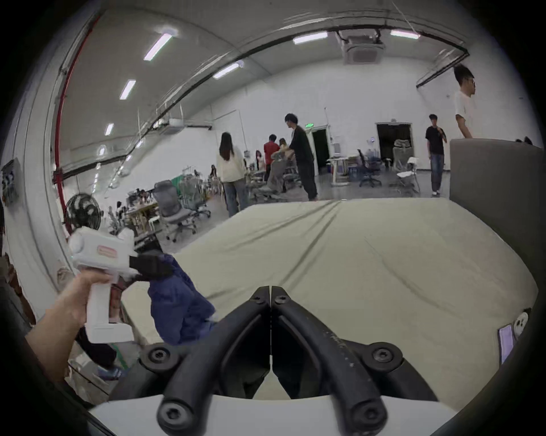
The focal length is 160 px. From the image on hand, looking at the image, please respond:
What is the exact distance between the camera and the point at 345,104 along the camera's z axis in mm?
5001

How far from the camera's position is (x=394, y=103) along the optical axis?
3.956 meters

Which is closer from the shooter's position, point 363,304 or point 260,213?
point 363,304

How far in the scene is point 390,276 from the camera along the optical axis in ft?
1.410

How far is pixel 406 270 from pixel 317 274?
1.089 feet

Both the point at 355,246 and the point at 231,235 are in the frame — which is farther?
the point at 231,235

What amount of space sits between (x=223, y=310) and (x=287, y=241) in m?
0.478

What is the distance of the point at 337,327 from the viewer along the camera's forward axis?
1.089 feet

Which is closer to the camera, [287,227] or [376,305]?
[376,305]

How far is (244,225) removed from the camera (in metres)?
1.189

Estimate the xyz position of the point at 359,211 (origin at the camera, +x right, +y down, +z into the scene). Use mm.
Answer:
(592, -51, 1008)

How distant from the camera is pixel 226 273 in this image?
0.657 m

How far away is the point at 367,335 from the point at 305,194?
408.3 centimetres

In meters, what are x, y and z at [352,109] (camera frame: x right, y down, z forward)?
(3.166, -4.336, 4.971)

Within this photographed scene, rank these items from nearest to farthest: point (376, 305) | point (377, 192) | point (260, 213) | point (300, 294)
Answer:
point (376, 305), point (300, 294), point (260, 213), point (377, 192)

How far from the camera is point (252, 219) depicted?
4.185ft

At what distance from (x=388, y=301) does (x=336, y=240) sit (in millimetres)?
408

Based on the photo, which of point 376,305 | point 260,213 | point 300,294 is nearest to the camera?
point 376,305

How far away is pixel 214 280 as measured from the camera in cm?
62.7

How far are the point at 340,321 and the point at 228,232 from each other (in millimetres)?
953

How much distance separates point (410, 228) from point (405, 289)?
0.466m

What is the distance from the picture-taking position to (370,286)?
0.423m

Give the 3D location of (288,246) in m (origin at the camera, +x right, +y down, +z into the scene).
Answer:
(0.076, 0.139, 0.777)
